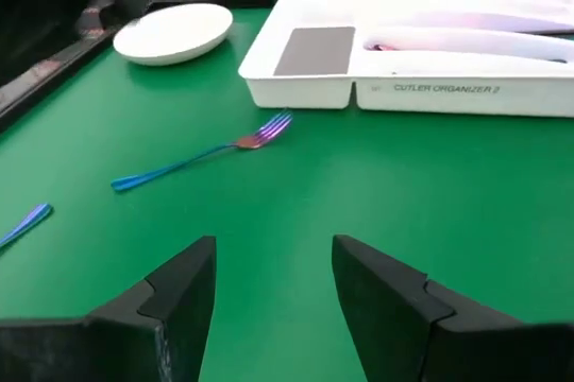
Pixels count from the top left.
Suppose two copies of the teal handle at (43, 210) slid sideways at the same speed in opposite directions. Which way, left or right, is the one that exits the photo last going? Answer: Right
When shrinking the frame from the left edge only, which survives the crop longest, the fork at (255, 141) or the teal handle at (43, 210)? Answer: The fork
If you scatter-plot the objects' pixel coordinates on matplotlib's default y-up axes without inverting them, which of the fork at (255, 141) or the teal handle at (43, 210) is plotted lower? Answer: The fork
